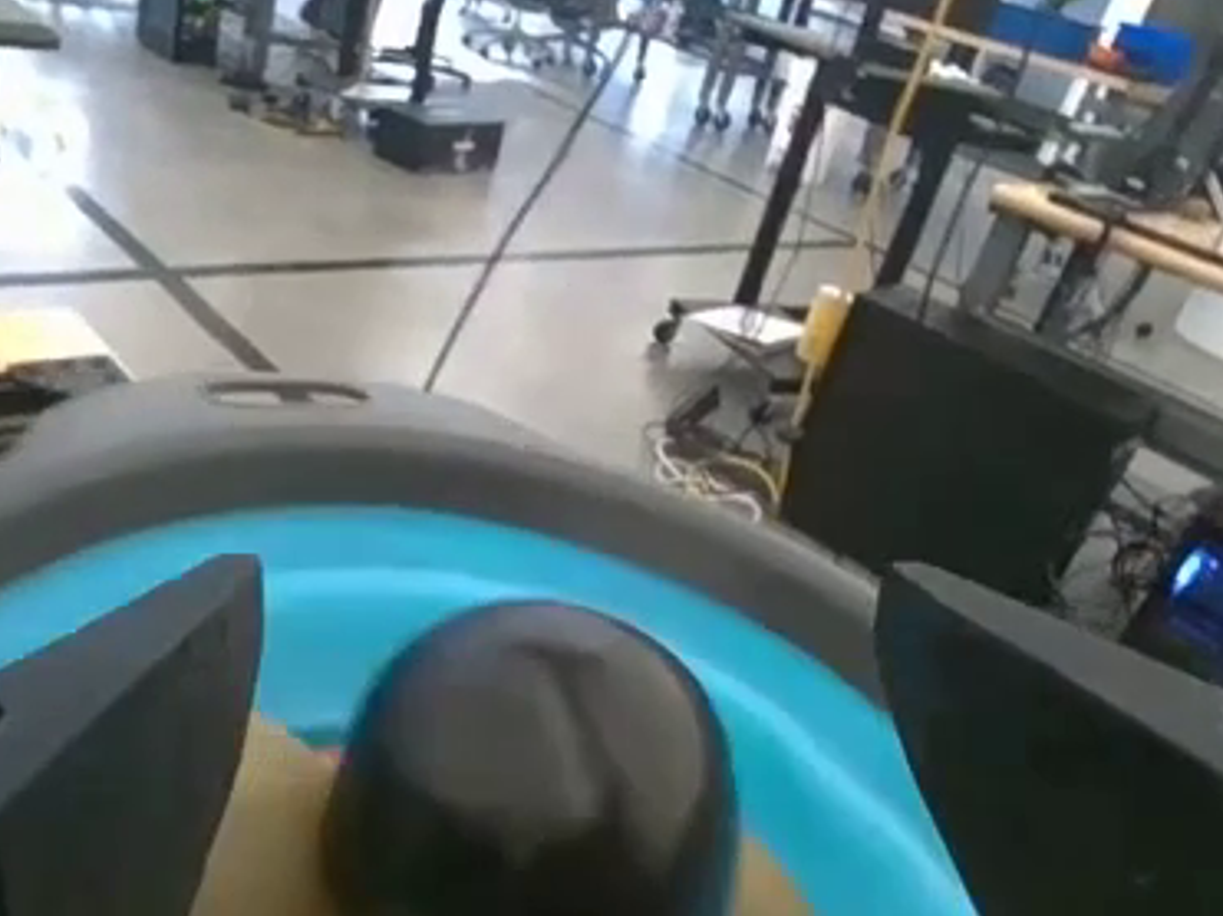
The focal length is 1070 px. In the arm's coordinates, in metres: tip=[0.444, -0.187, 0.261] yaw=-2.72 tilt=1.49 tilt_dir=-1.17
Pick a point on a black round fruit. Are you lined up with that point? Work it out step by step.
Black round fruit: pixel (529, 739)
Where the gripper would land if lowered vertically: (518, 820)
Error right in the image ~ 0.001 m
Error up in the image ~ 0.009 m
Image right, in the arm's axes = (cos(yaw), sin(yaw)) = (cos(-2.72), sin(-2.72)) = (-0.912, -0.409)
Image up, in the arm's axes = (-sin(yaw), cos(yaw)) = (0.409, -0.912)
Move = error right * image right + error up * image up = 0.001 * (-0.912, -0.409) + 0.009 * (0.409, -0.912) = (0.003, -0.009) m
Target = tip + move = (0.444, -0.187) + (0.003, -0.009) = (0.447, -0.196) m
Distance to move = sqrt(0.003**2 + (-0.009)**2) = 0.009 m
Lined up (within 0.02 m)? 0.009 < 0.02, so yes
